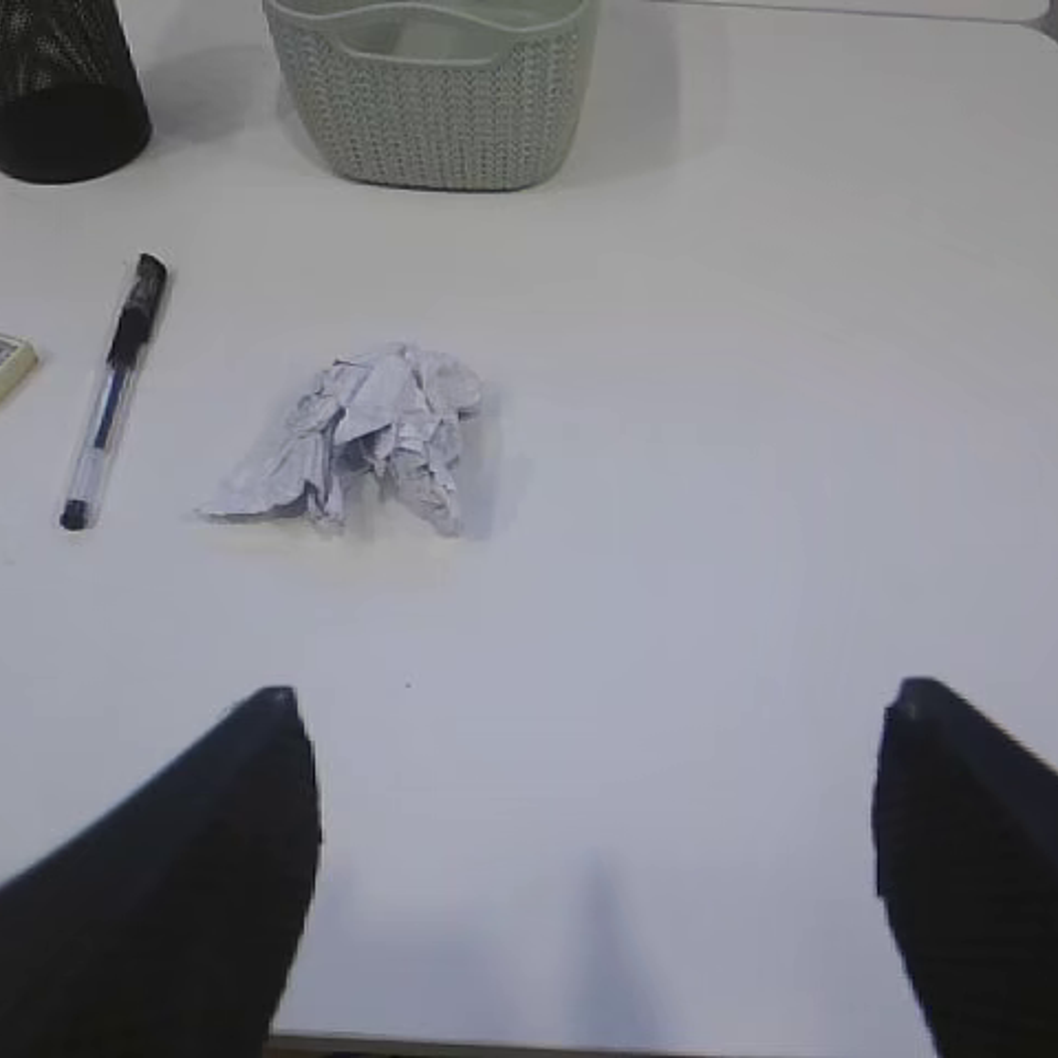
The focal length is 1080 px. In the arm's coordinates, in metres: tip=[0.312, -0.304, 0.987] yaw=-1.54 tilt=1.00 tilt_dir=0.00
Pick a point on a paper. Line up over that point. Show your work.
Paper: at (380, 413)
Spot straight below the gripper: (540, 1007)
Offset right in the picture ~ -0.061 m
Offset up in the picture ~ 0.193 m
Picture right, in the arm's axes = (cos(yaw), sin(yaw)) = (cos(-1.54), sin(-1.54)) = (0.031, -1.000)
Picture up, in the arm's axes = (-sin(yaw), cos(yaw)) = (1.000, 0.031)
Move = offset right * picture right + offset up * picture up = -0.061 * (0.031, -1.000) + 0.193 * (1.000, 0.031) = (0.191, 0.067) m
New position = tip + move = (0.312, -0.304) + (0.191, 0.067) = (0.503, -0.237) m
Length of the move = sqrt(0.191**2 + 0.067**2) = 0.202 m
Lined up before moving (within 0.02 m)? 0.202 >= 0.02, so no
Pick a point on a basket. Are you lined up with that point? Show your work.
Basket: at (437, 93)
Spot straight below the gripper: (540, 1007)
Offset right in the picture ~ -0.052 m
Offset up in the picture ~ 0.371 m
Picture right, in the arm's axes = (cos(yaw), sin(yaw)) = (cos(-1.54), sin(-1.54)) = (0.031, -1.000)
Picture up, in the arm's axes = (-sin(yaw), cos(yaw)) = (1.000, 0.031)
Move = offset right * picture right + offset up * picture up = -0.052 * (0.031, -1.000) + 0.371 * (1.000, 0.031) = (0.369, 0.064) m
New position = tip + move = (0.312, -0.304) + (0.369, 0.064) = (0.681, -0.240) m
Length of the move = sqrt(0.369**2 + 0.064**2) = 0.375 m
Lined up (within 0.02 m)? 0.375 >= 0.02, so no
